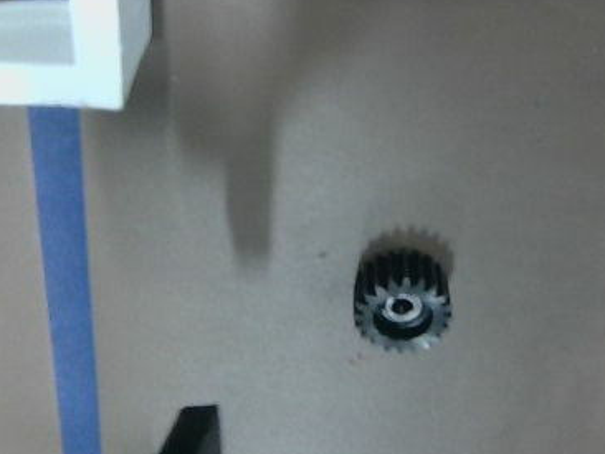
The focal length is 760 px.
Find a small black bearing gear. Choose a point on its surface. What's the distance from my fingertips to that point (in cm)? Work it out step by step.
Where the fingertips would meet: pixel (428, 425), depth ~ 16.0 cm
Small black bearing gear: pixel (400, 288), depth ~ 18.4 cm
Ahead = object depth - fingertip depth = 18.4 - 16.0 = 2.4 cm
Right of the fingertips ~ -0.5 cm
Down from the fingertips ~ -2.4 cm
Straight-line distance = sqrt(ahead**2 + right**2 + down**2) = sqrt(2.4**2 + (-0.5)**2 + (-2.4)**2) = 3.4 cm
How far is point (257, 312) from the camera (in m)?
0.20
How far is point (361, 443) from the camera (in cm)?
22.2
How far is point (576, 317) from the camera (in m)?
0.20
